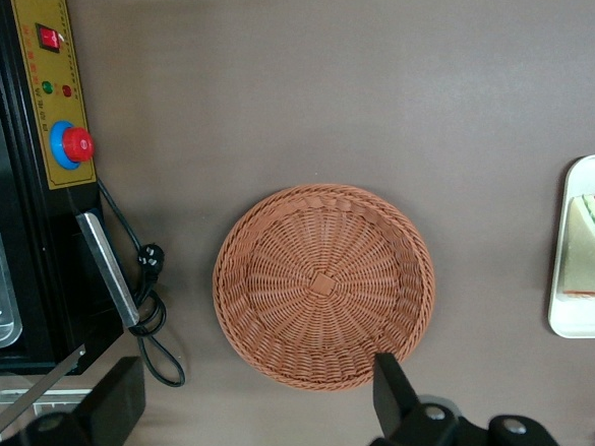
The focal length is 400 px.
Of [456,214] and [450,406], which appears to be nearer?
[456,214]

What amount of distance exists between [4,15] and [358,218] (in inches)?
17.14

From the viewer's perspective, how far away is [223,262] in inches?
20.38

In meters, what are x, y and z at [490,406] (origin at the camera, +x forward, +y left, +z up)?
(0.600, -0.303, -0.289)

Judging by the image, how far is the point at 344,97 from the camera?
516 millimetres

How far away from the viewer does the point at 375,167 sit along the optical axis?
1.748 feet

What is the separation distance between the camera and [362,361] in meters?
0.56

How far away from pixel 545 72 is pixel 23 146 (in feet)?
2.02

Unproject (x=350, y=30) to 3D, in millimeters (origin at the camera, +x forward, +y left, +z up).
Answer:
(500, -67, 243)

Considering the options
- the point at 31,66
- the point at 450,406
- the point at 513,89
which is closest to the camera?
the point at 31,66

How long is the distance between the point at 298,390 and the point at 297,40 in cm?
50.8

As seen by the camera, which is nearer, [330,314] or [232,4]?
[232,4]

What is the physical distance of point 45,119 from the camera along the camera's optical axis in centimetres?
44.4

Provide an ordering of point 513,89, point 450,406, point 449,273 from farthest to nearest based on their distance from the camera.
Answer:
point 450,406 → point 449,273 → point 513,89

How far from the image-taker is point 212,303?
0.59 m

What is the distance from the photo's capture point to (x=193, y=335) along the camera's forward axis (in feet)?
1.98

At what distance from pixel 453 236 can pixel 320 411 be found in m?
0.34

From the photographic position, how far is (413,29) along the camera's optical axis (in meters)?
0.49

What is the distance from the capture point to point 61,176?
0.47 metres

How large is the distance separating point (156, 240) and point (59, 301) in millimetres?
152

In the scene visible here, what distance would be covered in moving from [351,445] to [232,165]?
483mm

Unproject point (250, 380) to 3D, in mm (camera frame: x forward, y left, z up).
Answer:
(613, 73, -247)

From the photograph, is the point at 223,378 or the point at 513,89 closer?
the point at 513,89
